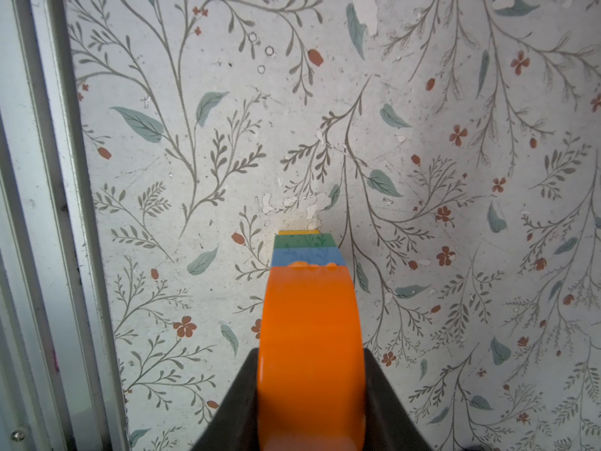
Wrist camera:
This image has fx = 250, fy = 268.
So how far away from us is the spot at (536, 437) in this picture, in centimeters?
28.2 cm or so.
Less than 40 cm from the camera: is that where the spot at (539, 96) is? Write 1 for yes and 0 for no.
1
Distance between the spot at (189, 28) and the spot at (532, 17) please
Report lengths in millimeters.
Around 237 mm, point to point.
